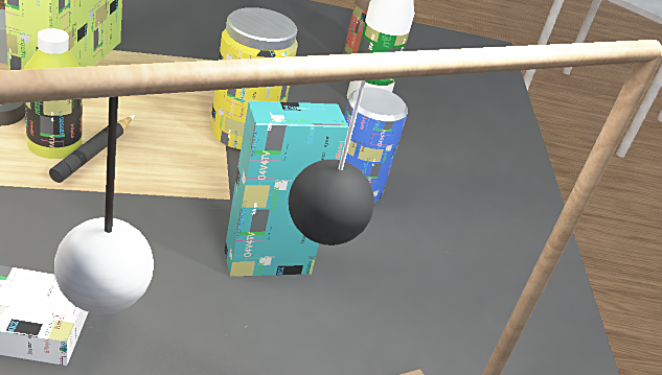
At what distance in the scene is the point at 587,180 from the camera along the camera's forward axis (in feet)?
1.538

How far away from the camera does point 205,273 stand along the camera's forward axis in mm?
752

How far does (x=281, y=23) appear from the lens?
87.7 centimetres

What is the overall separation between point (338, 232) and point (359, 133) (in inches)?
18.42

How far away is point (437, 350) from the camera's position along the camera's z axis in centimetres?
73.2

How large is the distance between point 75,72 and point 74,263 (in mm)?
89

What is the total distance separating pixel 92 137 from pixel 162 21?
0.350m

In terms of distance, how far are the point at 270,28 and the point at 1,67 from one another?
362 mm

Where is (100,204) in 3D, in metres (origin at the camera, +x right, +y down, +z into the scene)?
(-0.238, 0.017, 0.801)

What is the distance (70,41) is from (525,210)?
1.914ft

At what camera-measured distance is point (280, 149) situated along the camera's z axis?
0.673m

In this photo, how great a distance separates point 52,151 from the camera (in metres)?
0.837

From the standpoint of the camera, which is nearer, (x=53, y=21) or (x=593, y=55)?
(x=593, y=55)

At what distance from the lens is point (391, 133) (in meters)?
0.831

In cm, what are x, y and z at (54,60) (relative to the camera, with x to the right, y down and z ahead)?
(-28.1, -13.0, 78.6)

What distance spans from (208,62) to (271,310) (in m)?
0.457

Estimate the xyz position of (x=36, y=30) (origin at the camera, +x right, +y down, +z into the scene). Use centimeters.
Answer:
(-33.2, -17.6, 86.9)

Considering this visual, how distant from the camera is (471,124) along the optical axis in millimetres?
1091

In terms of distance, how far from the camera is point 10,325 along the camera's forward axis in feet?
2.023
